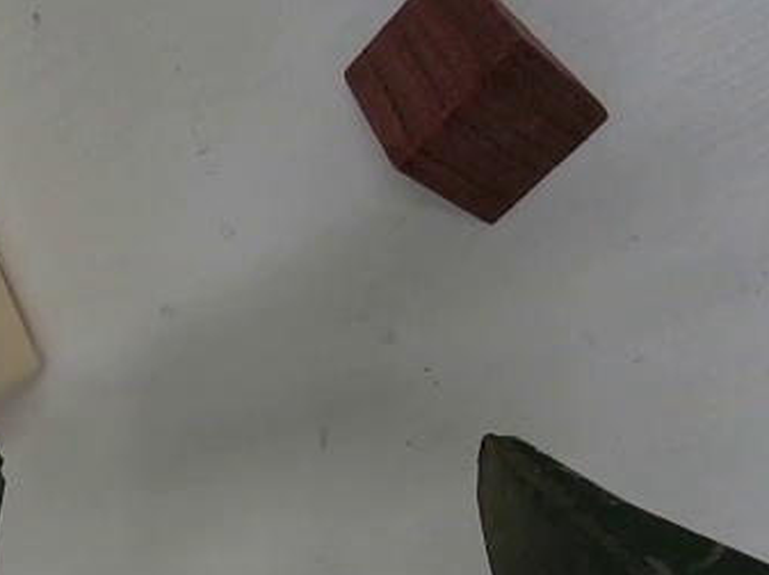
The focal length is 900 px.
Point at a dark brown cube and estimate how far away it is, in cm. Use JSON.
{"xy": [471, 106], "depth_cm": 14.9}
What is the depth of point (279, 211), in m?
0.186
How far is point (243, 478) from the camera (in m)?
0.212
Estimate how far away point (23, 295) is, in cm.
21.6
